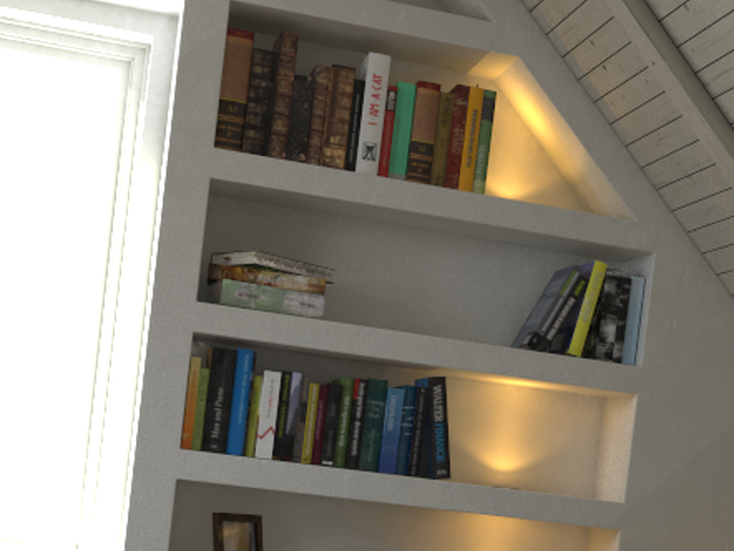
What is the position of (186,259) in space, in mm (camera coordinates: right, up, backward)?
(-387, 28, -3235)

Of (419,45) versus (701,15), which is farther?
(419,45)

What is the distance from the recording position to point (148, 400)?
10.4 feet

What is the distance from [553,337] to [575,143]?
449 millimetres

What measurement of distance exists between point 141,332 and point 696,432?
1.31 m

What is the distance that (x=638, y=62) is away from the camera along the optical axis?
124 inches

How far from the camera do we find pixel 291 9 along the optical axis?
3344 millimetres

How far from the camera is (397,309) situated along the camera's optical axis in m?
3.52

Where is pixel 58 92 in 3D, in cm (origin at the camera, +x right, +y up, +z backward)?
(-71, 41, -359)

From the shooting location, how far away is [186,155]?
10.7 ft

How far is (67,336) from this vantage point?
3523mm

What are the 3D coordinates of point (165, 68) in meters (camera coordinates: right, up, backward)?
(-0.45, 0.45, -3.48)

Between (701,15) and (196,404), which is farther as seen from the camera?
(196,404)

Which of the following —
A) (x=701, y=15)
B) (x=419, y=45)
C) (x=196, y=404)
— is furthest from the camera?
(x=419, y=45)

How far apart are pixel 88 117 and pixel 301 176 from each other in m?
0.60

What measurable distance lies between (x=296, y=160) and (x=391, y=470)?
718 millimetres

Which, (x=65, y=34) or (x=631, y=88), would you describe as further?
(x=65, y=34)

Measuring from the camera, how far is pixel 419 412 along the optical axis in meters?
3.32

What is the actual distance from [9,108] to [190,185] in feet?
1.88

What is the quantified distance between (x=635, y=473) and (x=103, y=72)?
1564 millimetres

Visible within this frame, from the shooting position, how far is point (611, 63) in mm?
3263

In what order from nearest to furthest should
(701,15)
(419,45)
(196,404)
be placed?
1. (701,15)
2. (196,404)
3. (419,45)

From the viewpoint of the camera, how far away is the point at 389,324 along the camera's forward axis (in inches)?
138
